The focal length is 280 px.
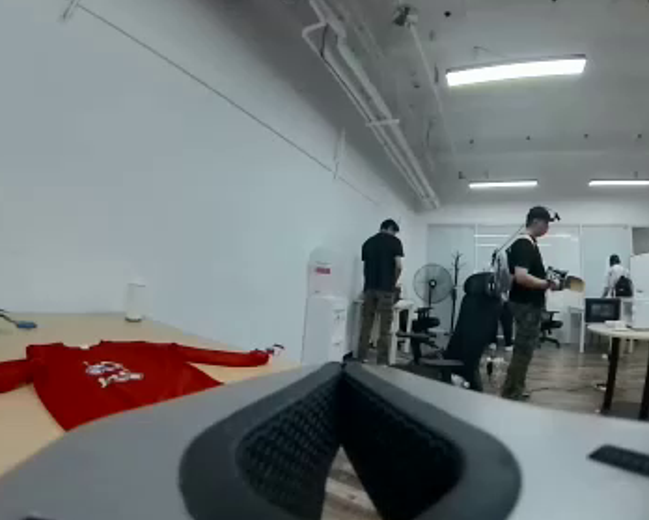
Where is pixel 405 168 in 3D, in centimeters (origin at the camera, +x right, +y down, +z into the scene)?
(122.1, -136.7, 397.5)

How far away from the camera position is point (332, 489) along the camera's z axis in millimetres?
1197

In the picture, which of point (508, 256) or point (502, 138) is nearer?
point (508, 256)

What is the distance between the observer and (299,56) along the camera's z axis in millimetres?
2262

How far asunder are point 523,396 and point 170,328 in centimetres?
285.1

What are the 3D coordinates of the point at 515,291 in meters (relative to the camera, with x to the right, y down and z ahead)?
(1.634, 0.304, 2.138)

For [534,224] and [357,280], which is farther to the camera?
[357,280]

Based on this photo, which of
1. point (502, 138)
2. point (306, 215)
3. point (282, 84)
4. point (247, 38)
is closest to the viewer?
point (247, 38)

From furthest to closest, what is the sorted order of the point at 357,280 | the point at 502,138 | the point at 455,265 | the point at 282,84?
the point at 455,265 → the point at 502,138 → the point at 357,280 → the point at 282,84

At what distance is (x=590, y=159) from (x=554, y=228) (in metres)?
1.604

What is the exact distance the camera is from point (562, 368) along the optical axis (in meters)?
2.950

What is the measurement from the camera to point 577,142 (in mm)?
3789

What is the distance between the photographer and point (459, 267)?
5477 millimetres

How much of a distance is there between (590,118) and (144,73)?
569.2 cm

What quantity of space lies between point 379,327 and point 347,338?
43.3 centimetres

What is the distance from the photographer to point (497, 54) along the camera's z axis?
7.745ft

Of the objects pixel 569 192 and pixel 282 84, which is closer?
pixel 282 84

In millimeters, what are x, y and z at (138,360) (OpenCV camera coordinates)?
(-512, 288, 695)

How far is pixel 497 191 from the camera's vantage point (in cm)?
521.9

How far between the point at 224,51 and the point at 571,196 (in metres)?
6.474

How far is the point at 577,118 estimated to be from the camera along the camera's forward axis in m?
3.194

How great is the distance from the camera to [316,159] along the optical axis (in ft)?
8.663

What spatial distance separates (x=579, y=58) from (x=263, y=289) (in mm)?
3106
